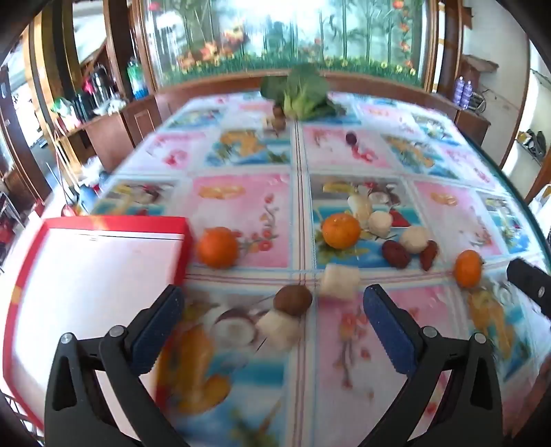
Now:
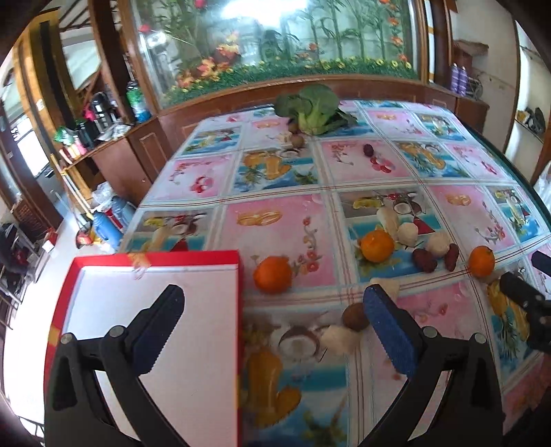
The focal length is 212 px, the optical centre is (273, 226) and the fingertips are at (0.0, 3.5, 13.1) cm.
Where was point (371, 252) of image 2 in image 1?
[333, 236]
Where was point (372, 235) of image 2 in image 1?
[335, 217]
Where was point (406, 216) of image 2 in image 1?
[381, 206]
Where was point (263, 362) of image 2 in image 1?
[195, 342]
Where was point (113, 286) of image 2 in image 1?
[73, 249]
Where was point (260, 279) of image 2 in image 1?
[203, 250]
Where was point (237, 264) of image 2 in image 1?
[184, 234]
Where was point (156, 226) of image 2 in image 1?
[123, 193]
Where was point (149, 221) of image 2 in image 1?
[118, 189]
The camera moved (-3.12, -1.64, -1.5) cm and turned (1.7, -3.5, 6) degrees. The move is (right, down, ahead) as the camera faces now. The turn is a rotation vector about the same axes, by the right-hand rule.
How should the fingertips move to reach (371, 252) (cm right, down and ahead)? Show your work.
In image 1: (333, 236)
Lens distortion: too large to triangulate
Depth by eye ≈ 17.7 cm
Right of the camera ≈ 9.0 cm
Down from the camera ≈ 2.4 cm
Offset = (right, down, depth) − fingertips = (9.0, 2.4, 17.7) − (0.0, 3.5, 13.1) = (9.0, -1.1, 4.6) cm
Is that point where the fingertips would close? no
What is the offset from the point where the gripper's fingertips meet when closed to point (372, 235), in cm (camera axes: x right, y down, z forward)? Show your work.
In image 1: (335, 217)
Lens distortion: too large to triangulate
Depth by eye ≈ 18.2 cm
Right of the camera ≈ 9.2 cm
Down from the camera ≈ 0.8 cm
Offset = (right, down, depth) − fingertips = (9.2, 0.8, 18.2) − (0.0, 3.5, 13.1) = (9.2, -2.7, 5.1) cm
Is that point where the fingertips would close? no
